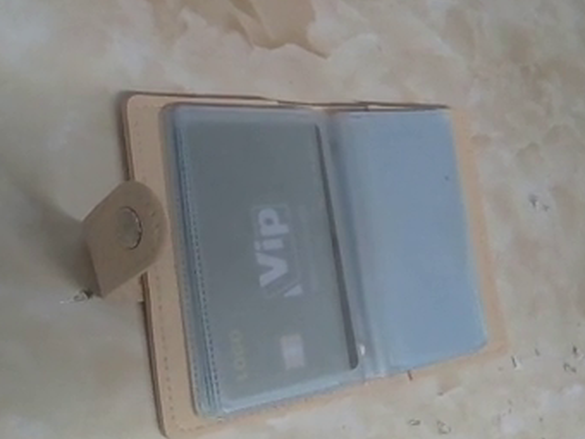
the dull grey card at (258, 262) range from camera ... 8.5 in
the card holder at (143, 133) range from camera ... 8.0 in
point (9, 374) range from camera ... 6.7 in
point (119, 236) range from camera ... 6.6 in
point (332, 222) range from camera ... 9.3 in
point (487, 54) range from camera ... 13.0 in
